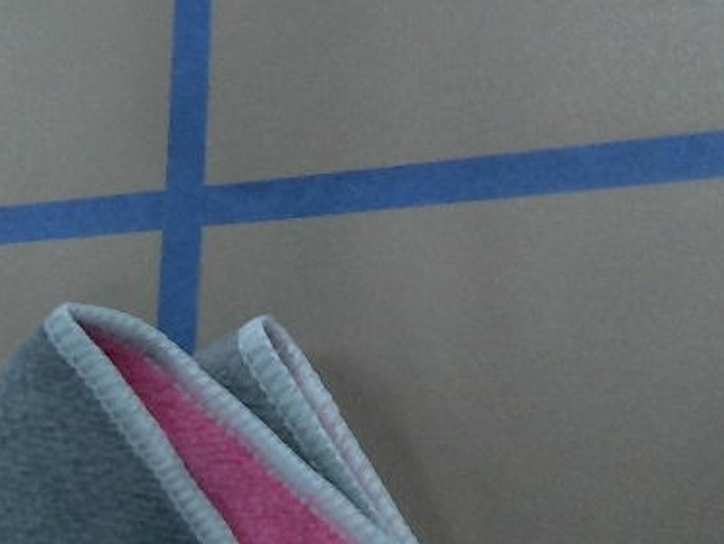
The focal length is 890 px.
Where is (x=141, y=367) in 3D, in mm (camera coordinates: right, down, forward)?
(-44, 19, 176)

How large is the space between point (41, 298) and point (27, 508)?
5.8 cm

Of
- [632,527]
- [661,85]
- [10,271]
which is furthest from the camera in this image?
[10,271]

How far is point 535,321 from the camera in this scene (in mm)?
183

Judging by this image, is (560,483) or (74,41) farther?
(74,41)

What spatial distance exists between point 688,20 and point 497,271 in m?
0.067

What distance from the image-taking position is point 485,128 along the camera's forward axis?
197 millimetres

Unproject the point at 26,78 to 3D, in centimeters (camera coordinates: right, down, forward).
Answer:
(-8.8, -5.1, 23.4)

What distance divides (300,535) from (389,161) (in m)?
0.084

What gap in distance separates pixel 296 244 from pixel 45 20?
0.326 ft

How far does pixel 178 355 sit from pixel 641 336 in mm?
92

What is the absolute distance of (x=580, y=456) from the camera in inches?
6.82

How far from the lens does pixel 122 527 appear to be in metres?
0.172

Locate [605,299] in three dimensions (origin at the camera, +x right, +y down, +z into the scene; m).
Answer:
(0.049, 0.006, 0.180)

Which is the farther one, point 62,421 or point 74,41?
point 74,41

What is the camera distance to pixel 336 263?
0.197m

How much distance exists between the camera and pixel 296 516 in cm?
16.7

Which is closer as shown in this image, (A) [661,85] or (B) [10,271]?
(A) [661,85]

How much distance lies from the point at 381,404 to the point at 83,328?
0.062m

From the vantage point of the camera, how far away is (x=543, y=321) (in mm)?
182

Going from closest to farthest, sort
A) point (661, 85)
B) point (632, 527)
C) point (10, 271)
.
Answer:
1. point (632, 527)
2. point (661, 85)
3. point (10, 271)

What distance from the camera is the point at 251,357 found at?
17.5cm

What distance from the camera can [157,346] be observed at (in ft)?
0.578
